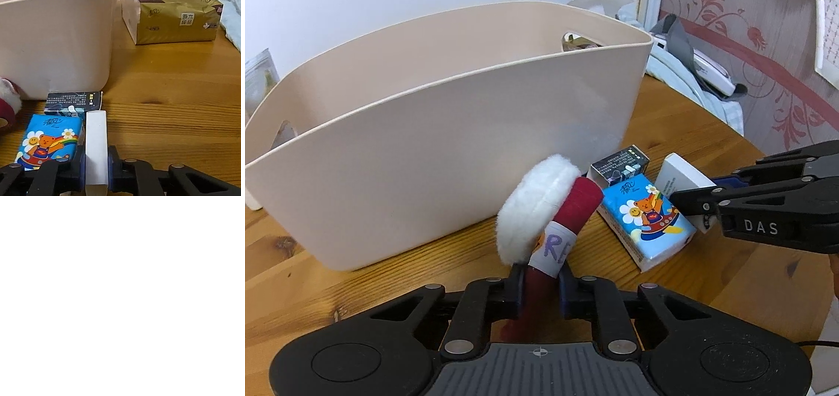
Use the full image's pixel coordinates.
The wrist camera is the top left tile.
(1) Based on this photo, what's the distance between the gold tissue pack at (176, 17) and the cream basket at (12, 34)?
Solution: Approximately 8.0in.
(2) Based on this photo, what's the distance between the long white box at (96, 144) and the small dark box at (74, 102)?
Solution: Approximately 2.7in.
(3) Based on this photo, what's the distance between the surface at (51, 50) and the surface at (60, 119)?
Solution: Approximately 2.3in.
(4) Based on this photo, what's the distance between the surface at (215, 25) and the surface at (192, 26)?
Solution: Approximately 1.7in.
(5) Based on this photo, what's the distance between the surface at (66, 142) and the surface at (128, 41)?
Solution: Approximately 7.4in.
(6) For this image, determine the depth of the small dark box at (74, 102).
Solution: Roughly 7.3in.
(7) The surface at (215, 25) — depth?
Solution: Somewhere near 11.2in.
